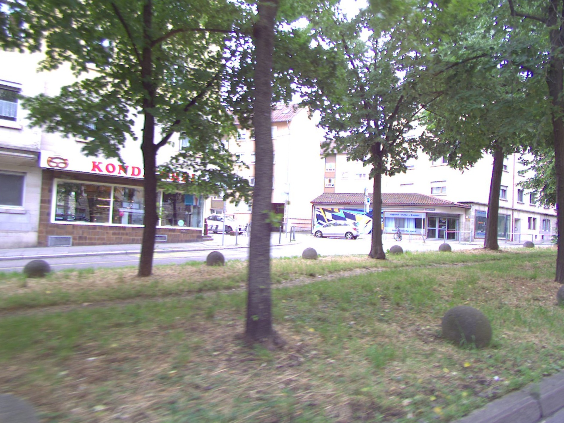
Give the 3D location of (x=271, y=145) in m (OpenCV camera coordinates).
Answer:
(-0.11, -0.66, 3.60)

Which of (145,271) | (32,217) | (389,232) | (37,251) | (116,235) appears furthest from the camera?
(389,232)

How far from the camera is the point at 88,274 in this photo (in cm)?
737

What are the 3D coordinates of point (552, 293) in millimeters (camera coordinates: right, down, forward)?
(4227, 1229, 5551)

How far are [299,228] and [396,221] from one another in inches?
474

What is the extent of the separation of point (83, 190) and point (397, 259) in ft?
56.8

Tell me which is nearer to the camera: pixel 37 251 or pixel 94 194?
pixel 37 251

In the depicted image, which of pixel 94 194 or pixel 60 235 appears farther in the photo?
pixel 94 194

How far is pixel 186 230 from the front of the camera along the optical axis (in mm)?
17979

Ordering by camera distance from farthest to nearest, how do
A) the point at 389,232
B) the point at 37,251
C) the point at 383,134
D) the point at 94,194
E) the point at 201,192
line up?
the point at 389,232 → the point at 94,194 → the point at 37,251 → the point at 383,134 → the point at 201,192

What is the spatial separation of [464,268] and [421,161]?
3088 centimetres

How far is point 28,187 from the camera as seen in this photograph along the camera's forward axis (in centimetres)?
1442

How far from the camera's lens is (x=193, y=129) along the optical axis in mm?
6312

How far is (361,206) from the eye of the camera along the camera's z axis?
1386 inches

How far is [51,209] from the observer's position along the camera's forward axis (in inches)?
582

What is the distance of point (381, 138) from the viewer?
10229 millimetres

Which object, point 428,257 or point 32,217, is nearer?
point 428,257

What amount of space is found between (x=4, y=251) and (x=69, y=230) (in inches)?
104

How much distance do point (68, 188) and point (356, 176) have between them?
51589 millimetres

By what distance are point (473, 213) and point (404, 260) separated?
89.0 feet

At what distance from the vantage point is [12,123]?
13.5 meters

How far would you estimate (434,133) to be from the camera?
11.5 metres

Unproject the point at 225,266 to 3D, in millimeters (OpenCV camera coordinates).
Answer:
(-1374, 1294, 8438)
